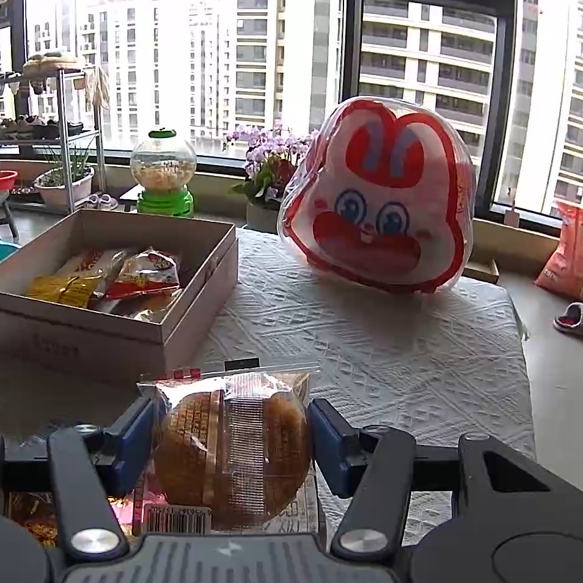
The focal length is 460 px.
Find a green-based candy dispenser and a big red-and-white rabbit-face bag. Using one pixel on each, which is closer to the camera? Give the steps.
Green-based candy dispenser: pixel (163, 175), depth ≈ 56.2 cm
Big red-and-white rabbit-face bag: pixel (380, 211), depth ≈ 45.6 cm
Compare the depths: 45.6 < 56.2
Answer: big red-and-white rabbit-face bag
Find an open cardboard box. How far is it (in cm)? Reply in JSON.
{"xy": [77, 337], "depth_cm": 34.6}
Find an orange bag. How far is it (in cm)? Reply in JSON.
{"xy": [572, 251], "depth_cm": 153.7}
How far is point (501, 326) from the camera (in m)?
0.436
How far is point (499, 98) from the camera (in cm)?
159.0
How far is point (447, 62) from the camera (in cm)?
165.7
